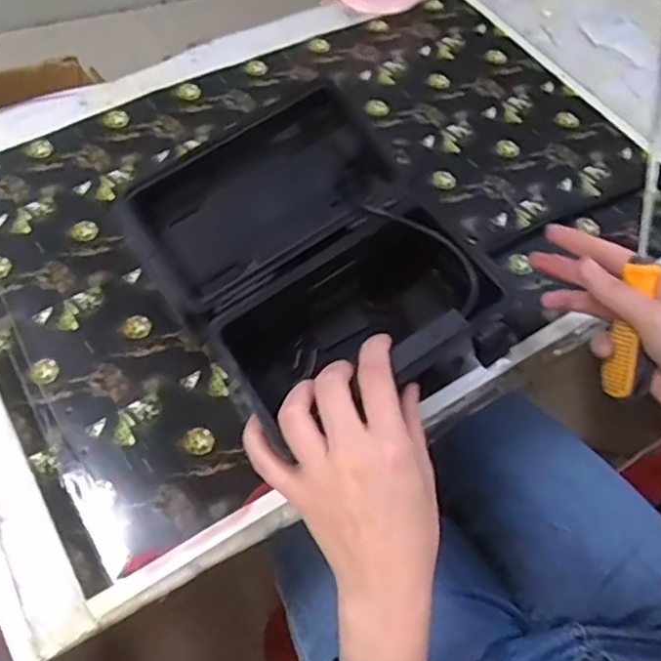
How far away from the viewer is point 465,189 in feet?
1.784

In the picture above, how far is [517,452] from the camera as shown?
0.598 meters

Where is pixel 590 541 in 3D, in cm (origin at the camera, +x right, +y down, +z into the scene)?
(22.0, 17.9, 54.1)

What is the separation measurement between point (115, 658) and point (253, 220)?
2.576ft

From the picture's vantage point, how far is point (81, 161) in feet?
1.753

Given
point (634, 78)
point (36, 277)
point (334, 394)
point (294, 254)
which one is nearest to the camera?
point (334, 394)

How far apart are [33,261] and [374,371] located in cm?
29.6

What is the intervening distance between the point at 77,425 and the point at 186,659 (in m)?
0.687

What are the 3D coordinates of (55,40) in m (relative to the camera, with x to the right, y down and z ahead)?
(-0.782, -0.823, 1.732)

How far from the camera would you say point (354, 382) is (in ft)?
1.166

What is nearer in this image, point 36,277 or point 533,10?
point 36,277

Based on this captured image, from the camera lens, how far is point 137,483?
410 millimetres

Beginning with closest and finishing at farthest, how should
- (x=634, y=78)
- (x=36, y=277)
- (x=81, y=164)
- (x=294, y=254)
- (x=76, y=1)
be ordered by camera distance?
1. (x=294, y=254)
2. (x=36, y=277)
3. (x=81, y=164)
4. (x=634, y=78)
5. (x=76, y=1)

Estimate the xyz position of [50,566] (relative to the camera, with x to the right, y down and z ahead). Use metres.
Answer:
(-0.177, 0.149, 0.383)

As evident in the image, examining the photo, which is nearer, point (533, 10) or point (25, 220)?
point (25, 220)

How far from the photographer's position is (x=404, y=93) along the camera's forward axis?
0.595 m

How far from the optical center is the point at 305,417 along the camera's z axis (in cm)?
34.4

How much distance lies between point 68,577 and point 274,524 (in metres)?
0.133

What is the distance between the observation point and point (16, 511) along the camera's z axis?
0.395m

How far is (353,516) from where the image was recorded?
0.338 metres

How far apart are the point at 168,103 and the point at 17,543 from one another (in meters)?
0.397

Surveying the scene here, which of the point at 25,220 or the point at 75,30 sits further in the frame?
the point at 75,30

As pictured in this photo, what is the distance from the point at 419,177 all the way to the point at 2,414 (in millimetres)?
380
